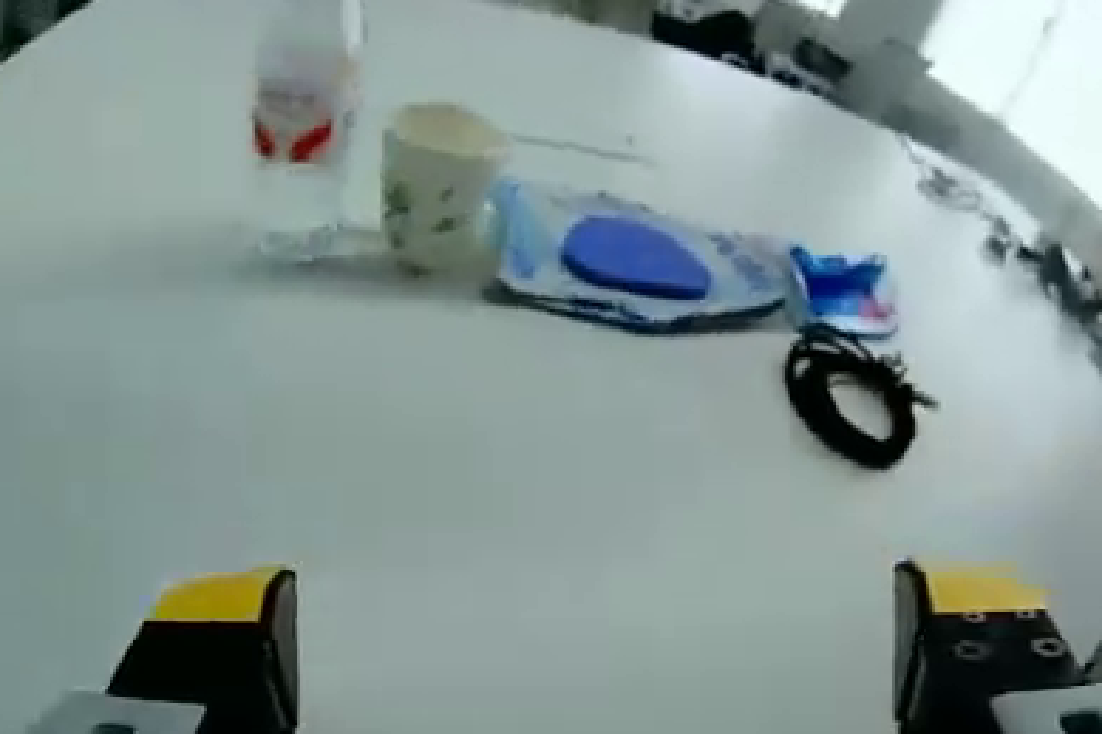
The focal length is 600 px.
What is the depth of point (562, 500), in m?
0.256
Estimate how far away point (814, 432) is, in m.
0.346
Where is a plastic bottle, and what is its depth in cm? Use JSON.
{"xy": [307, 60], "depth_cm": 24.0}
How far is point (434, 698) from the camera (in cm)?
17.2
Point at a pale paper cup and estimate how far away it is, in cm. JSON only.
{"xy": [446, 151], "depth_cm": 29.1}
